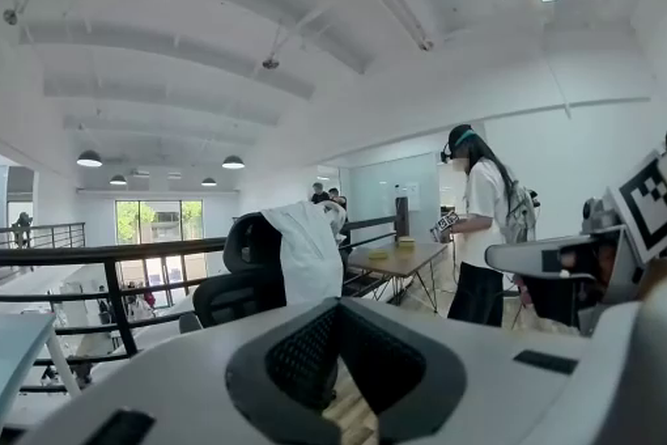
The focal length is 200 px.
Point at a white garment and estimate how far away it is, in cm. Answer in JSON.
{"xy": [305, 250], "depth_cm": 44.1}
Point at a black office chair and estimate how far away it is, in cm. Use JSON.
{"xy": [238, 289], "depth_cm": 47.1}
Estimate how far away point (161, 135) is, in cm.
409.4
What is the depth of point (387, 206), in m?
5.08
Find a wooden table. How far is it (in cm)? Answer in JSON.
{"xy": [411, 253], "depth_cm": 181.3}
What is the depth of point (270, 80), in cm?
352.1
